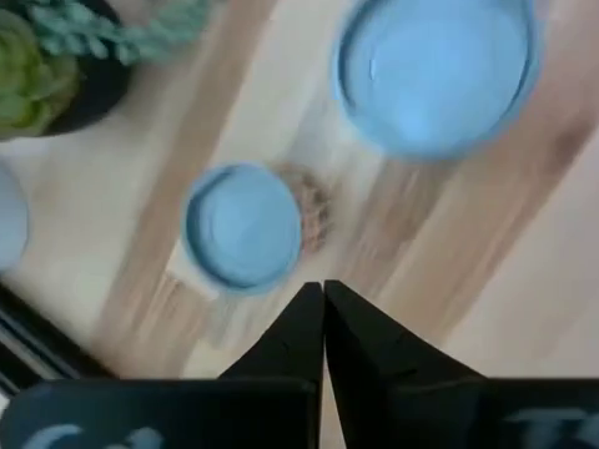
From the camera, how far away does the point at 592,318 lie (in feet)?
0.665

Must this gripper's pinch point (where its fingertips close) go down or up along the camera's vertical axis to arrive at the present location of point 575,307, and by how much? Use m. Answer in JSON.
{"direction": "down", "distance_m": 0.021}

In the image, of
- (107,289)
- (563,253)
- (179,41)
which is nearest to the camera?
(563,253)

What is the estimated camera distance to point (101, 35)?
20.5 centimetres

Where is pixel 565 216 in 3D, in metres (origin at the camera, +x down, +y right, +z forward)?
(-0.004, 0.129, 0.200)

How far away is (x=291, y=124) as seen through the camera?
237 millimetres

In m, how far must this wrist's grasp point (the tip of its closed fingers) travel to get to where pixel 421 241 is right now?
0.129

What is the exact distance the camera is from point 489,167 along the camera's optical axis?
0.681 ft

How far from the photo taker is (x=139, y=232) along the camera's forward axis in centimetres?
28.3

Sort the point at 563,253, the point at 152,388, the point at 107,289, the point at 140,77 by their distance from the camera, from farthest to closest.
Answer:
1. the point at 107,289
2. the point at 140,77
3. the point at 563,253
4. the point at 152,388

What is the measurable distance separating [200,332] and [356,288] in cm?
11.6

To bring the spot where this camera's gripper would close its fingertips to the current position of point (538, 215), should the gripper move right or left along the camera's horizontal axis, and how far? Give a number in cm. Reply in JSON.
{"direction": "right", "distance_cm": 11.3}

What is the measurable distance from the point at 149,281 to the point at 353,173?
0.165m

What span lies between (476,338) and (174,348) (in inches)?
7.87

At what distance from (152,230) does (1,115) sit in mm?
110

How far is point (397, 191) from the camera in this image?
0.224 metres

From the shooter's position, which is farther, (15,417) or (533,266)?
(533,266)

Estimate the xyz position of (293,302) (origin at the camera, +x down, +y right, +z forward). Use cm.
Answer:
(1.7, -0.1, 9.1)

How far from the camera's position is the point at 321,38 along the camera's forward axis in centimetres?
22.4

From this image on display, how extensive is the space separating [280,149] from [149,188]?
0.100 meters

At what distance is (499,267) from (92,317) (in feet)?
0.942

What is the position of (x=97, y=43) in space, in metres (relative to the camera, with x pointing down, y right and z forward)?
(-0.094, -0.105, 0.205)

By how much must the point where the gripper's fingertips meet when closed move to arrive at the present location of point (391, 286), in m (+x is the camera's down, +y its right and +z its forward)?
(0.015, 0.046, 0.122)

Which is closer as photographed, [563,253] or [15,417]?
[15,417]

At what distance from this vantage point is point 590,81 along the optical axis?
190mm

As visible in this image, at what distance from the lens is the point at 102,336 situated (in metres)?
0.308
